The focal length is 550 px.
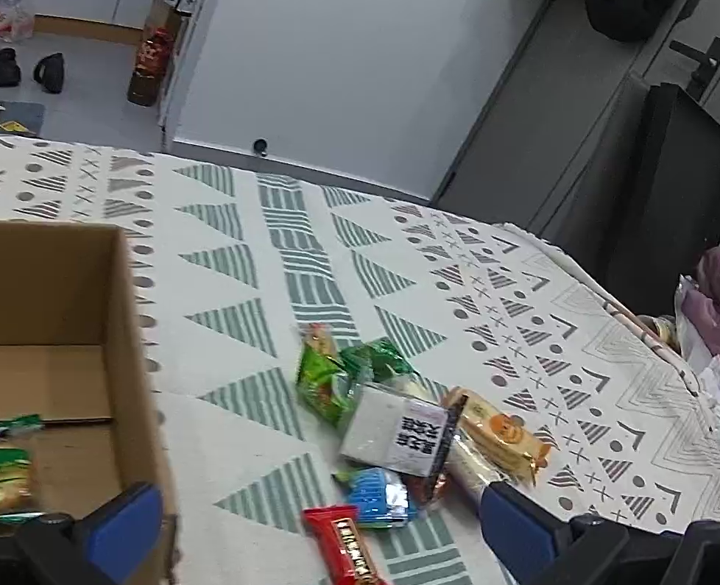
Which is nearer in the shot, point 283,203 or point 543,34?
point 283,203

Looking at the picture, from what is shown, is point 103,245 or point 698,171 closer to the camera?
point 103,245

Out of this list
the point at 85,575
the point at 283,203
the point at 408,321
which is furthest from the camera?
the point at 283,203

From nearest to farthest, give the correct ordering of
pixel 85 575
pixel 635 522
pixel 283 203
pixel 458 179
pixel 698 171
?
1. pixel 85 575
2. pixel 635 522
3. pixel 283 203
4. pixel 698 171
5. pixel 458 179

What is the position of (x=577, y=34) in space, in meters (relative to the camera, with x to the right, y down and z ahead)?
(0.645, -0.773, 1.404)

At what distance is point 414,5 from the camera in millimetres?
1449

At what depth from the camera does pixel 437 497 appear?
358 mm

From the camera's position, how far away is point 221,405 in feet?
1.167

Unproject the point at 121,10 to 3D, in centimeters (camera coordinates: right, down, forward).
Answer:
(-109.1, -137.9, 218.2)

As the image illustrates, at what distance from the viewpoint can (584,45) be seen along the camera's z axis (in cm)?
137.8

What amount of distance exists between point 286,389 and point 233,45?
129.2 centimetres

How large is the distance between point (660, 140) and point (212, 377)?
2.568 ft

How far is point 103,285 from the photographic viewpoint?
0.314 m

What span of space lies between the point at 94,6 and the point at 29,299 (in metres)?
2.516

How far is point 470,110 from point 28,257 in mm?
1674

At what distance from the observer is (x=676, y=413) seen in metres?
0.572

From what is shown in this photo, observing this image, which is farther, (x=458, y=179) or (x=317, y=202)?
(x=458, y=179)

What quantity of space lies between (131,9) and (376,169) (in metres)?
1.515

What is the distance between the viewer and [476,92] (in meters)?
1.700

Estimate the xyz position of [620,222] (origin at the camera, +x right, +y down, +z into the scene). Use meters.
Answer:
(0.440, -0.127, 0.849)

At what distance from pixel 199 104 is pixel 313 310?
48.04 inches

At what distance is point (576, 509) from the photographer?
0.414 m

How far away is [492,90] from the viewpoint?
170.6cm
